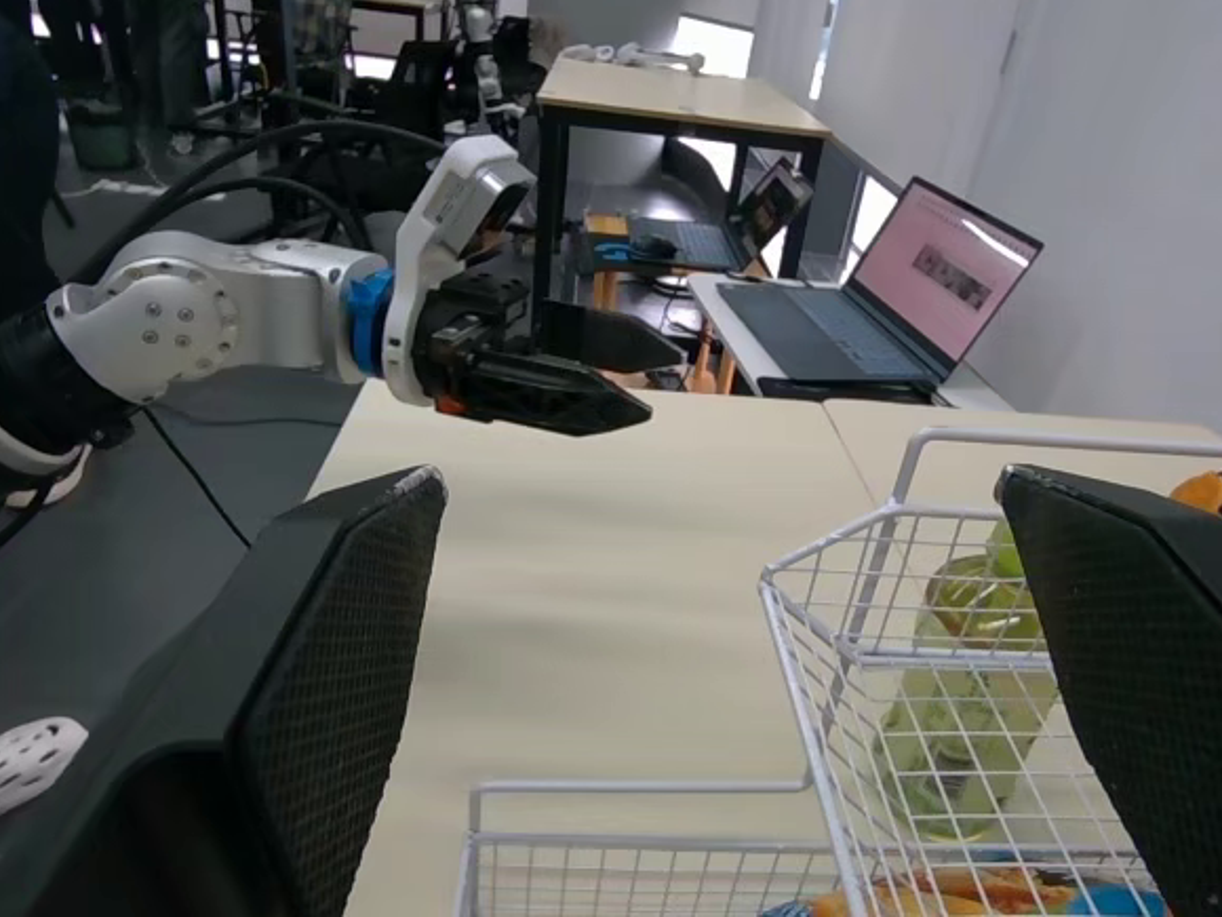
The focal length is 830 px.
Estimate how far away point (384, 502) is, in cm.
8.3
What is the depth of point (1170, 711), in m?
0.07
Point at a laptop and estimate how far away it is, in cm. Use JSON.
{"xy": [940, 268], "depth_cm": 112.5}
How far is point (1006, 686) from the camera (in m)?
0.30
